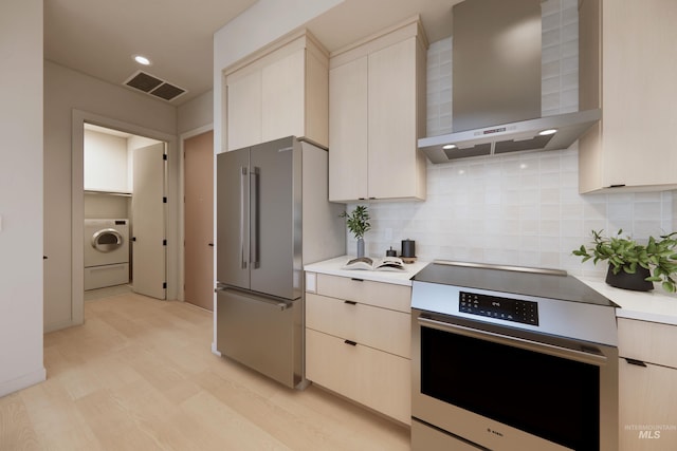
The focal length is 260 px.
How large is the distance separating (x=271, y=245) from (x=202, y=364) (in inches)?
51.6

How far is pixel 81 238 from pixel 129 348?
159 cm

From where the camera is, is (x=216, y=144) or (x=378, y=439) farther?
(x=216, y=144)

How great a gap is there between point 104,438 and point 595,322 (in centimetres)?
255

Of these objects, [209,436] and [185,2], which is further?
[185,2]

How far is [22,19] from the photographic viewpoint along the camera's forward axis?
1.91m

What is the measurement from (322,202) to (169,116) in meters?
3.37

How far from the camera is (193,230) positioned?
3.81 meters

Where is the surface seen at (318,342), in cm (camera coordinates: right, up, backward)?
(-14, -83, -182)

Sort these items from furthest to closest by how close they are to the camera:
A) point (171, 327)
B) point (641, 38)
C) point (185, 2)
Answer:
point (171, 327) > point (185, 2) > point (641, 38)

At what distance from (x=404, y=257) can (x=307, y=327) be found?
91 centimetres

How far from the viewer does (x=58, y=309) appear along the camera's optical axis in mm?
2951

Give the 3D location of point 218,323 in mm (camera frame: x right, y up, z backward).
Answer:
(-1065, -873, -2289)

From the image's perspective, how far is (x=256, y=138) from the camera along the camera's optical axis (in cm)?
219

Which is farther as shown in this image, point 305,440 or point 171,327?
point 171,327

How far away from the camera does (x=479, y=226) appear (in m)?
1.85

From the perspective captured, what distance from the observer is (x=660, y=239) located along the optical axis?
1.40 metres

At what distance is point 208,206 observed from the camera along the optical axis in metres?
3.55

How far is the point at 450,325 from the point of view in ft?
4.13

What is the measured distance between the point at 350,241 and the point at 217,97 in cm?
186

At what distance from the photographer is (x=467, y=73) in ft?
5.34

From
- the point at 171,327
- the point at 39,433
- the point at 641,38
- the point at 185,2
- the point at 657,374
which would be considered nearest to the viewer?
the point at 657,374

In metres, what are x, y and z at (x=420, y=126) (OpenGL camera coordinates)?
(0.59, 0.72, -1.86)
